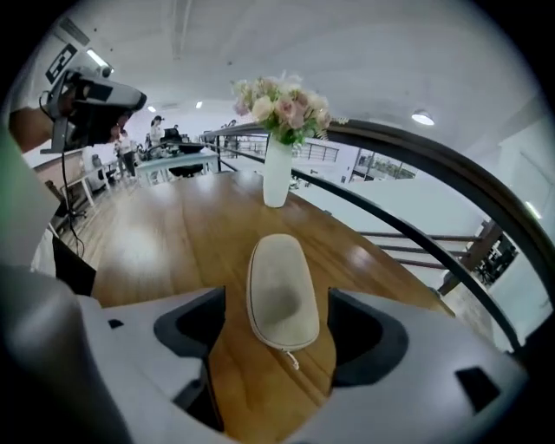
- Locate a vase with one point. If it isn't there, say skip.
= x=277, y=173
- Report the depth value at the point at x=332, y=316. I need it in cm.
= 7.1
